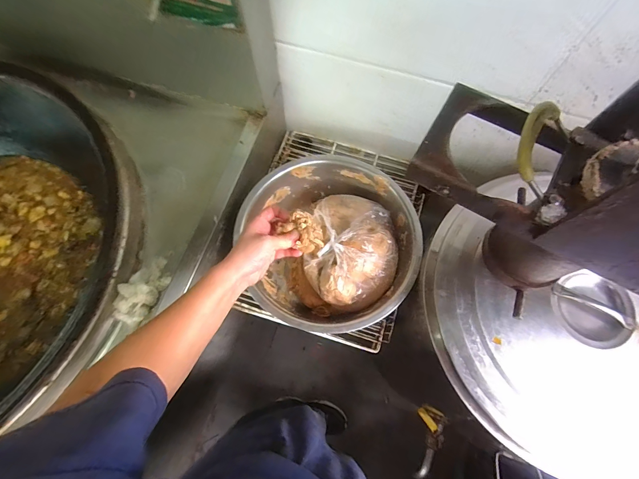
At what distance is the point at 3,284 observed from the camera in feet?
2.314

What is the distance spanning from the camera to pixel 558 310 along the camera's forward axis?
0.537m

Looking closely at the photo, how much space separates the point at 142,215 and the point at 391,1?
0.618m

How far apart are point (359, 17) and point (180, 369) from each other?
64.5cm

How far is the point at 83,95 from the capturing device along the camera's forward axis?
2.566 ft

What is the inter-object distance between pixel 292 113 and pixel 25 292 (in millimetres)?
738

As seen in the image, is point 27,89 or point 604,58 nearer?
point 604,58

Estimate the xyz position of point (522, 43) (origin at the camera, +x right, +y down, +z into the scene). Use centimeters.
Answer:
(31.8, -30.6, 50.2)

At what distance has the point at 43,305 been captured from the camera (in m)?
0.698

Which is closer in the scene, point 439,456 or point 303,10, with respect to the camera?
point 303,10

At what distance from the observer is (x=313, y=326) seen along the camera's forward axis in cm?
60.1

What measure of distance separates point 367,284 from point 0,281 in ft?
2.632

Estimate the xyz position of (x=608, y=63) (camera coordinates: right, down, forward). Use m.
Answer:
(0.443, -0.270, 0.492)

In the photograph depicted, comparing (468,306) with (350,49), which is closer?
(468,306)

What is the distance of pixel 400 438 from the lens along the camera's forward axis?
45.30 inches

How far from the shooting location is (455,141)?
0.740 meters

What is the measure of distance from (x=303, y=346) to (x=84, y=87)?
108.4cm

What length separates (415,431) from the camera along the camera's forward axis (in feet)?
3.728

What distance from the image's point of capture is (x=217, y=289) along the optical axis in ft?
1.405

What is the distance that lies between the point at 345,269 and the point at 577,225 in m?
0.385

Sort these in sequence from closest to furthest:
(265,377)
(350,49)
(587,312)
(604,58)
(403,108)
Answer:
(604,58)
(587,312)
(350,49)
(403,108)
(265,377)

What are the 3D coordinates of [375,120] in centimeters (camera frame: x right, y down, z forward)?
(13.4, -28.8, 77.6)

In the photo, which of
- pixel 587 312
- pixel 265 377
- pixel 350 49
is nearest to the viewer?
pixel 587 312
